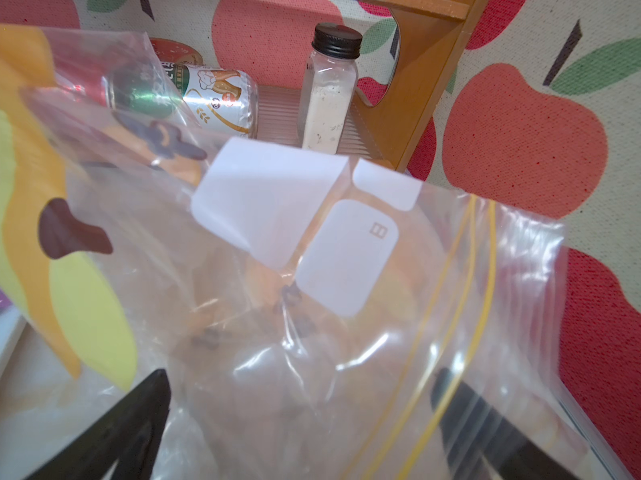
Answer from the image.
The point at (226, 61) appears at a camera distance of 14.7 inches.
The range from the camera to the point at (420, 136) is 11.3 inches.
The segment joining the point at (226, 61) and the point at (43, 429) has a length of 16.3 inches.
